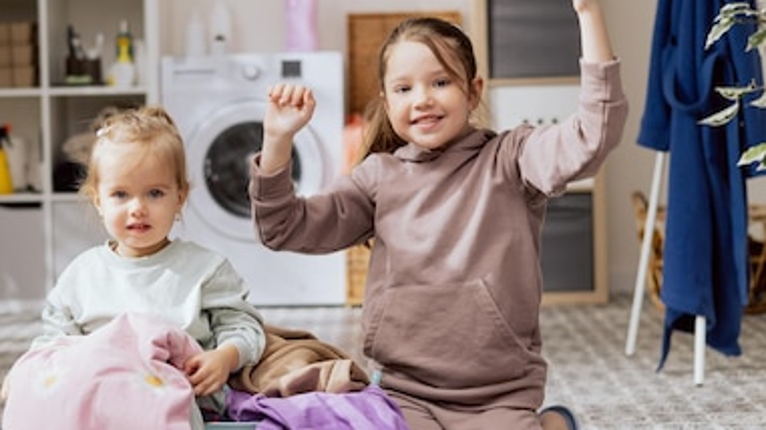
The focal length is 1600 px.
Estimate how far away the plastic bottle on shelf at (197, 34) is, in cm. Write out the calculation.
Edges: (195, 12), (195, 57)
Physical size ≈ 15.3 cm
Size in pixels = 57 - 12 = 45 px
Depth = focal length × physical size / size in pixels = 1600 × 15.3 / 45 = 544.0 cm
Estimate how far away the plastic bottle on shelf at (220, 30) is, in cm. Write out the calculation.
Edges: (220, 0), (222, 54)
Physical size ≈ 19.2 cm
Size in pixels = √((222 - 220)² + (54 - 0)²) = 54 px
Depth = focal length × physical size / size in pixels = 1600 × 19.2 / 54 = 568.9 cm
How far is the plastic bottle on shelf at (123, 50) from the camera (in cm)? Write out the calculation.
Edges: (122, 20), (122, 88)
Physical size ≈ 22.9 cm
Size in pixels = 88 - 20 = 68 px
Depth = focal length × physical size / size in pixels = 1600 × 22.9 / 68 = 538.8 cm
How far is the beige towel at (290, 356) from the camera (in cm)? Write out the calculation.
Edges: (245, 367), (364, 388)
Physical size ≈ 17.7 cm
Size in pixels = √((364 - 245)² + (388 - 367)²) = 121 px
Depth = focal length × physical size / size in pixels = 1600 × 17.7 / 121 = 234.0 cm
